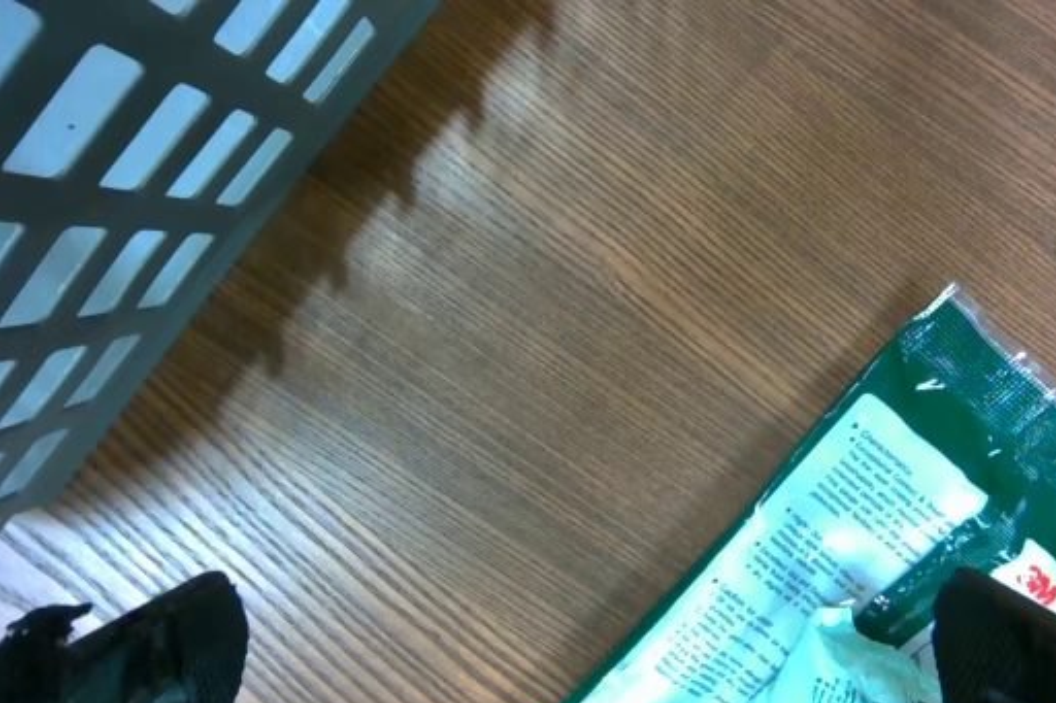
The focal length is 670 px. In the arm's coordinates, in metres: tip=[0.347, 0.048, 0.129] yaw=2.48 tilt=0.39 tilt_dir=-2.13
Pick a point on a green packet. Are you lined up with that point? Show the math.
Green packet: at (960, 471)
Where the gripper would land: (608, 442)
Gap right in the picture ≈ 0.117 m
Gap up in the picture ≈ -0.005 m
Picture right, in the arm's axes = (cos(yaw), sin(yaw)) = (cos(2.48), sin(2.48)) = (-0.789, 0.614)
Picture up, in the arm's axes = (-sin(yaw), cos(yaw)) = (-0.614, -0.789)
Move = gap right × picture right + gap up × picture up = 0.117 × (-0.789, 0.614) + (-0.005) × (-0.614, -0.789) = (-0.089, 0.076) m
New position = tip + move = (0.347, 0.048) + (-0.089, 0.076) = (0.258, 0.124) m
Length of the move = √((-0.089)² + 0.076²) = 0.117 m
Lined up (within 0.02 m)? 0.117 ≥ 0.02, so no
